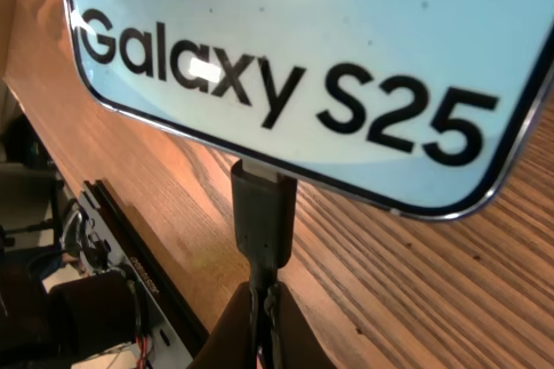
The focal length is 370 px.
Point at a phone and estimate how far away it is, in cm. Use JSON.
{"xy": [356, 70], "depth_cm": 4.2}
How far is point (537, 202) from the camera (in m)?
0.16
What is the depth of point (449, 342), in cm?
18.1
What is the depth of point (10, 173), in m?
2.10
